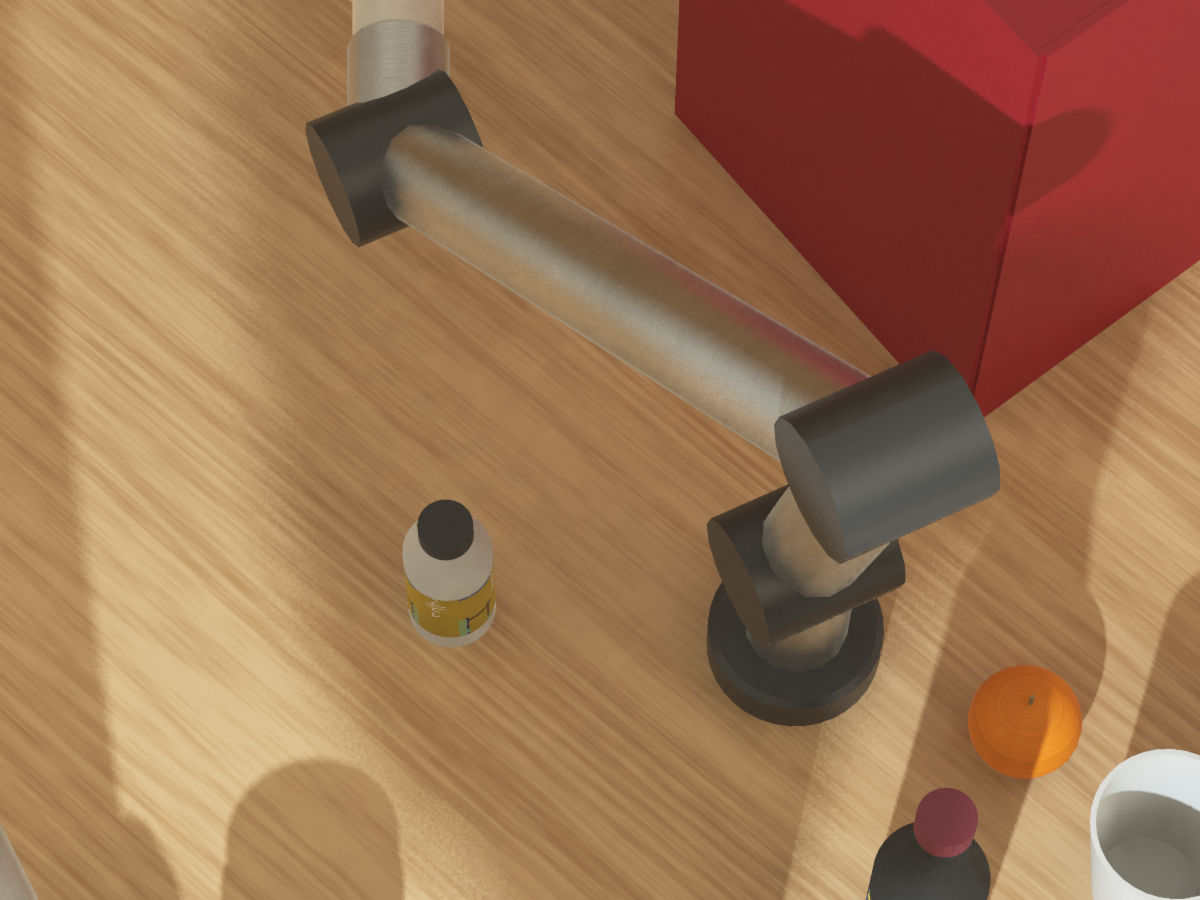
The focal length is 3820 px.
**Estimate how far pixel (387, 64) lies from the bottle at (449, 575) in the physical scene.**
approx. 0.9 ft

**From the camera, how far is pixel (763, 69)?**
approx. 6.9 ft

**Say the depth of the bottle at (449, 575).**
approx. 6.7 ft

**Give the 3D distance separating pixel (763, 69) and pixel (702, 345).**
approx. 1.0 ft

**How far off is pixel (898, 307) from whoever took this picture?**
approx. 7.1 ft

